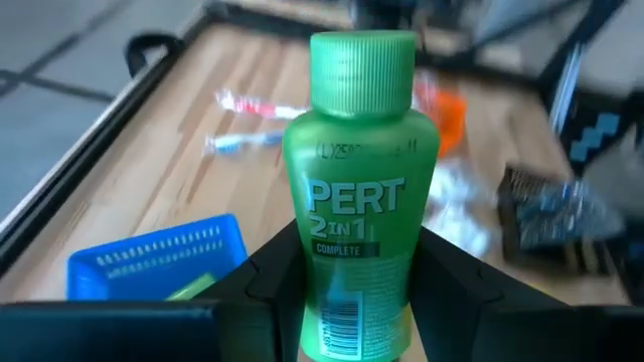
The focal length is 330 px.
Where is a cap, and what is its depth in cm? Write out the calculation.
Location: (363, 65)
Opposite edges: (310, 74), (412, 74)
Size in pixels = 412 - 310 = 102 px
Physical size ≈ 2.3 cm
Distance from the camera = focal length × physical size / size in pixels = 330 × 2.3 / 102 = 7.4 cm
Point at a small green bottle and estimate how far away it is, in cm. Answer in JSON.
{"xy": [354, 201], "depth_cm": 7.5}
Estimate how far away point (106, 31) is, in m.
2.053
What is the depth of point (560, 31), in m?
0.631
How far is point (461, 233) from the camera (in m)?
0.424
